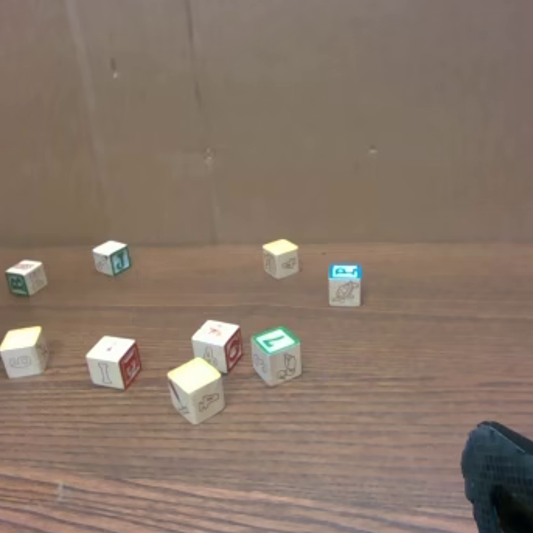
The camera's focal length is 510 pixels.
Is the wooden cube at (195, 378) the wrong answer to 'which is more to the left in this image, the wooden cube at (195, 378) or the blue-faced cube at (344, 272)?'
no

Suppose the blue-faced cube at (344, 272) got nudged directly toward the wooden cube at (195, 378). Would it move to the left or right in the image?
left

